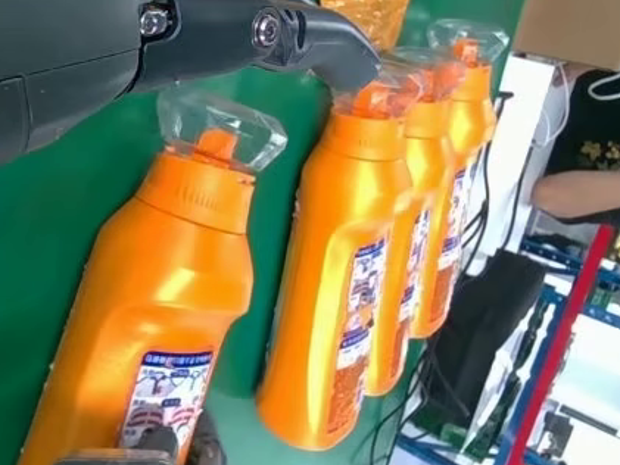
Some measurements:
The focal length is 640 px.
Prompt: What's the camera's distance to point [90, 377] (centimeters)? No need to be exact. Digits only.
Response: 28

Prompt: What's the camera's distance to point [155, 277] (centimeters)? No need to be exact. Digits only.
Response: 28

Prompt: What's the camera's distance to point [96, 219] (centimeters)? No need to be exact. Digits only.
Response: 30

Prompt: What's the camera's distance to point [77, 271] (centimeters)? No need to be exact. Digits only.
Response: 30

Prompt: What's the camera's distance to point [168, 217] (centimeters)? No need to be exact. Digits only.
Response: 29

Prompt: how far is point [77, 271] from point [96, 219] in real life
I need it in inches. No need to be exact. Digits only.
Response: 1

